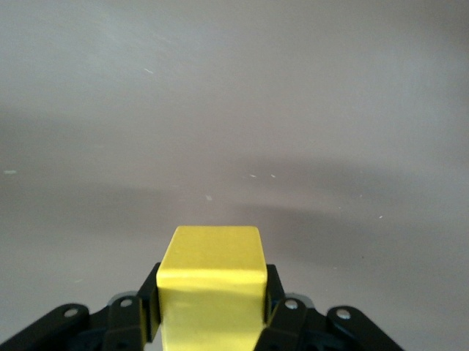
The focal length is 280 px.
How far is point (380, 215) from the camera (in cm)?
31.9
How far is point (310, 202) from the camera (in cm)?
31.6
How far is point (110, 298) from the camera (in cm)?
35.0
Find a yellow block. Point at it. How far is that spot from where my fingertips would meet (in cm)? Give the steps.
Where the fingertips would meet: at (217, 279), depth: about 16.4 cm
Yellow block: at (212, 272), depth: about 12.7 cm
Ahead = object depth - fingertip depth = 12.7 - 16.4 = -3.7 cm
Right of the fingertips: about 0.0 cm
Down from the fingertips: about -1.7 cm
Distance = sqrt(ahead^2 + right^2 + down^2) = sqrt((-3.7)^2 + 0.0^2 + (-1.7)^2) = 4.1 cm
